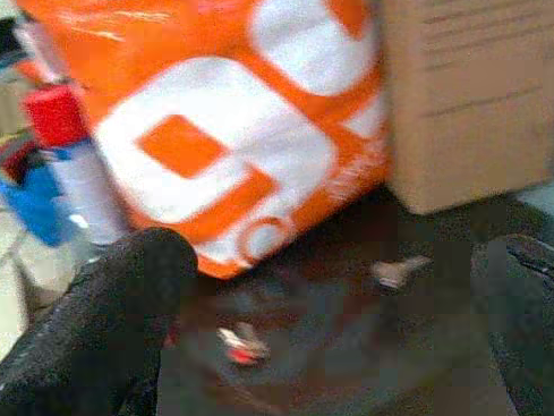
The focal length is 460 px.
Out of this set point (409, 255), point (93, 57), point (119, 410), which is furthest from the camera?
point (409, 255)

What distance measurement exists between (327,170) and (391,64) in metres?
0.121

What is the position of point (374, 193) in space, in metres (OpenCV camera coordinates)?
(0.113, -0.017, 0.533)

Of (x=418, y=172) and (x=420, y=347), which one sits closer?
(x=420, y=347)

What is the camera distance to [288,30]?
39.1 cm

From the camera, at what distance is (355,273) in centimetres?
44.9

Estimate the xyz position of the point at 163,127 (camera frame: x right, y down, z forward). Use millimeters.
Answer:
(-96, -68, 396)

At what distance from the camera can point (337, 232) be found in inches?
19.68

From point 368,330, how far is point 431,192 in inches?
7.03

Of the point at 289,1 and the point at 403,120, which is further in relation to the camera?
the point at 403,120

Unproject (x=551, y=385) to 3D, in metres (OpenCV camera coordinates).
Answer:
(0.044, 0.028, 0.071)

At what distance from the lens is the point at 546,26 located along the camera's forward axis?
41.5cm

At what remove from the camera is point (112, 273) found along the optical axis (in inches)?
2.96

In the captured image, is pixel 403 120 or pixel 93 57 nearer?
pixel 93 57

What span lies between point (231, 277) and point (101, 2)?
0.899 feet

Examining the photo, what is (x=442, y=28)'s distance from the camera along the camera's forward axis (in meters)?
0.397

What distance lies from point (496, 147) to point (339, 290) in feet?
0.744

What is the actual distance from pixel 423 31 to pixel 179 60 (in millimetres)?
207

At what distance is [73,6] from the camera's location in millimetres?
357

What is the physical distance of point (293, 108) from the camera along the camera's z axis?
42.4 centimetres

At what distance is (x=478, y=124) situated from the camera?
0.456m

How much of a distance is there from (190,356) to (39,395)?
38.1cm

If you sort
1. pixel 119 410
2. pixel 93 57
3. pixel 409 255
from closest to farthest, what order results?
pixel 119 410 → pixel 93 57 → pixel 409 255
